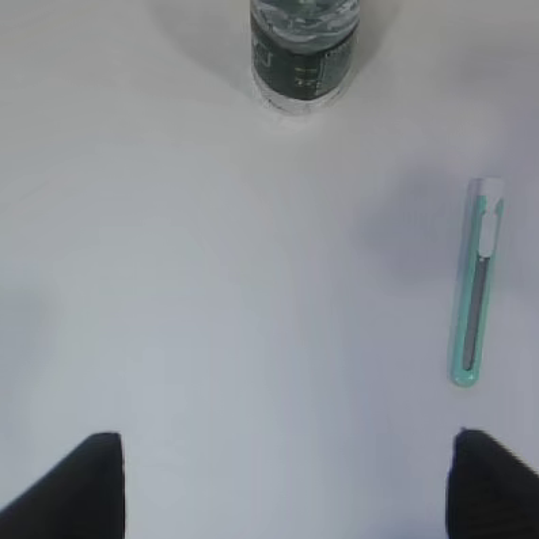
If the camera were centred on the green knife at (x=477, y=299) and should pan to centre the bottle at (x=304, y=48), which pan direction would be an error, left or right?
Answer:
right
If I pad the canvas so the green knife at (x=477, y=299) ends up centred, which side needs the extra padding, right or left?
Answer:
right
